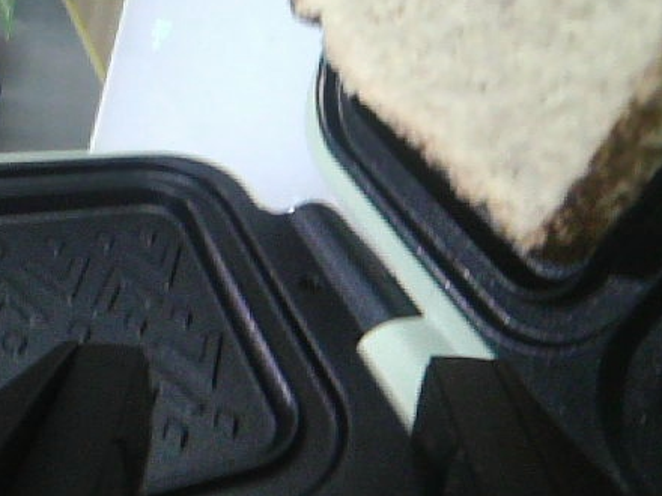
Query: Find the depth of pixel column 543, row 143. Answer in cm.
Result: 15 cm
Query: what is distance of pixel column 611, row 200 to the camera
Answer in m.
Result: 0.15 m
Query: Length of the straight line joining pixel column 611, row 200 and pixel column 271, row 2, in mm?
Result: 255 mm
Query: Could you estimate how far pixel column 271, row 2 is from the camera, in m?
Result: 0.36 m
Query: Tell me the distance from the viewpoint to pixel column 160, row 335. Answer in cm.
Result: 17 cm
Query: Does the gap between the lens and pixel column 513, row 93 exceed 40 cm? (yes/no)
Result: No
